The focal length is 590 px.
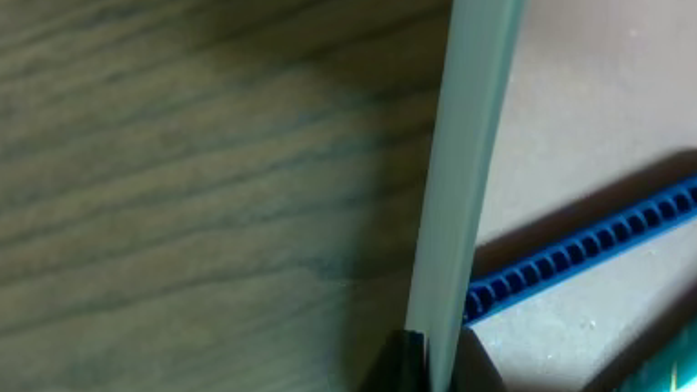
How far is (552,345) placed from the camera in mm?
169

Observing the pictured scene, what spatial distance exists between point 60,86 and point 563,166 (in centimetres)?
13.4

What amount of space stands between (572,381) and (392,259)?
0.065 metres

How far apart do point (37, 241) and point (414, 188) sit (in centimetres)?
10.5

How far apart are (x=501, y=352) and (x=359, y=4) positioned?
0.345 ft

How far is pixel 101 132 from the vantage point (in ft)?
0.541

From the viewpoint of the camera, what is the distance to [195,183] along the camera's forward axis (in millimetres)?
167

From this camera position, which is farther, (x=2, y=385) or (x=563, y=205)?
(x=2, y=385)

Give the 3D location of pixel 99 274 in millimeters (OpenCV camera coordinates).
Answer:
(-69, 21, 177)

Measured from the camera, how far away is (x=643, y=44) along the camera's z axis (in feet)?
0.468

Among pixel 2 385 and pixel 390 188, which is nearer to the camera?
pixel 390 188

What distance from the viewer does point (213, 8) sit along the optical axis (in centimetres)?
15.3

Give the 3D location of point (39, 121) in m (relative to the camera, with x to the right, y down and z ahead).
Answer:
(-0.081, -0.020, 0.165)

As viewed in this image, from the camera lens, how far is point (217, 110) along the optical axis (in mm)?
161

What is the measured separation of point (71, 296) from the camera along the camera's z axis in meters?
0.179

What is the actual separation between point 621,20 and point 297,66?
8.5cm

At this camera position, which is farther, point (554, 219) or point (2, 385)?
point (2, 385)

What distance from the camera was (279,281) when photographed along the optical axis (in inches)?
6.84

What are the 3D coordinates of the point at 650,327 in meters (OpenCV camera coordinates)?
(0.087, 0.038, 0.164)

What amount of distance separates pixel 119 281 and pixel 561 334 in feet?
0.415

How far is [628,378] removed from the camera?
0.554 ft
